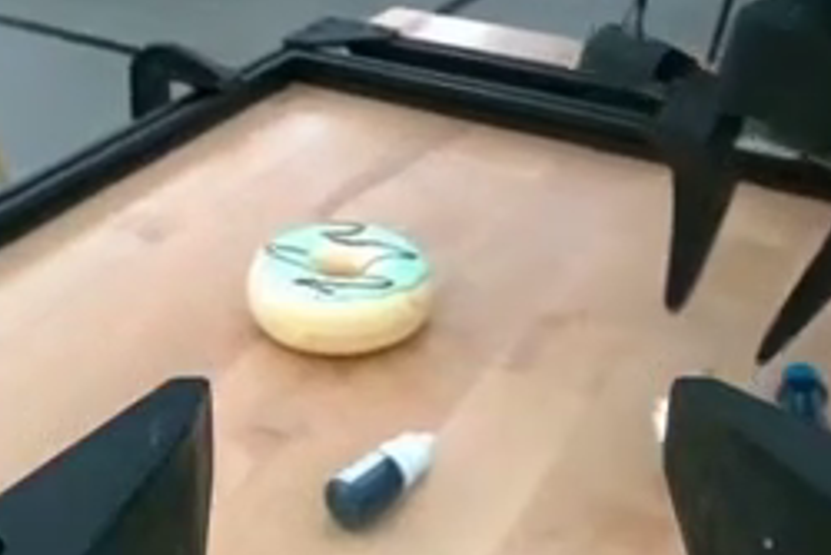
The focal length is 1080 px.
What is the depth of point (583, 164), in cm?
62.3
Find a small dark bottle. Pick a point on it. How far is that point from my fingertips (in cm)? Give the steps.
Where the fingertips would meet: at (438, 415), depth ≈ 11.0 cm
Small dark bottle: at (377, 480), depth ≈ 37.2 cm
Forward = object depth − fingertip depth = 37.2 − 11.0 = 26.2 cm
Right of the fingertips ≈ 0.3 cm
Down from the fingertips ≈ 6.8 cm
Distance = √(forward² + right² + down²) = √(26.2² + 0.3² + 6.8²) = 27.1 cm
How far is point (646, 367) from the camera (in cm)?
45.1
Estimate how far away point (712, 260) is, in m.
0.53
